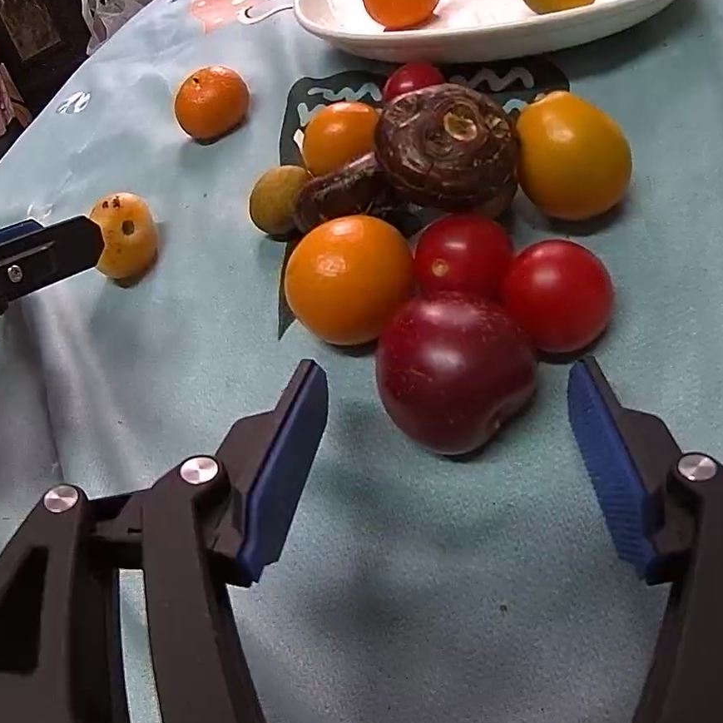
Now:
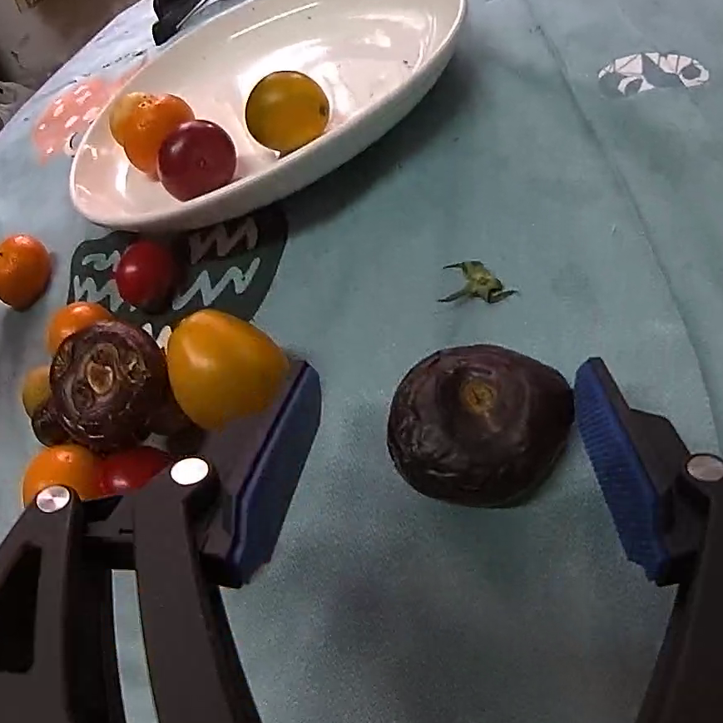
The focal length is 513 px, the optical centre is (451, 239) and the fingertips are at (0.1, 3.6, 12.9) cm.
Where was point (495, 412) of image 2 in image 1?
out of view
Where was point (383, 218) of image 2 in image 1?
[660, 77]
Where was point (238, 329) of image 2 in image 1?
[598, 110]
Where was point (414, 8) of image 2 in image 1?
out of view
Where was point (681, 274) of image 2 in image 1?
out of view
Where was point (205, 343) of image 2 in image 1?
[568, 116]
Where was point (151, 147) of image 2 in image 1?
out of view
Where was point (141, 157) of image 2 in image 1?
[386, 5]
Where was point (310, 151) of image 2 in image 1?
[588, 14]
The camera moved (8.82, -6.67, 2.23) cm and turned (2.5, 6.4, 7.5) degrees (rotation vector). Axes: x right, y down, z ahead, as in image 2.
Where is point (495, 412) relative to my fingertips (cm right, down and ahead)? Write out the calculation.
In image 1: out of view, so can't triangulate
Depth: about 11.8 cm
Right of the camera = (x - centre x) * depth / focal length = (495 - 451) * 11.8 / 513 = 1.0 cm
Down from the camera = (y - centre y) * depth / focal length = (412 - 239) * 11.8 / 513 = 4.0 cm
From the fingertips = (right, down, depth) - fingertips = (1.0, 4.0, 11.8) - (0.1, 3.6, 12.9) = (0.9, 0.4, -1.1) cm
Is that point where the fingertips would close? yes
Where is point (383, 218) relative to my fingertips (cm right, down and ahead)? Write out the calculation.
In image 1: (660, 77)
Lens distortion: too large to triangulate
Depth: about 20.1 cm
Right of the camera = (x - centre x) * depth / focal length = (383 - 451) * 20.1 / 513 = -2.7 cm
Down from the camera = (y - centre y) * depth / focal length = (218 - 239) * 20.1 / 513 = -0.8 cm
From the fingertips = (right, down, depth) - fingertips = (-2.7, -0.8, 20.1) - (0.1, 3.6, 12.9) = (-2.8, -4.4, 7.2) cm
Is that point where the fingertips would close? no
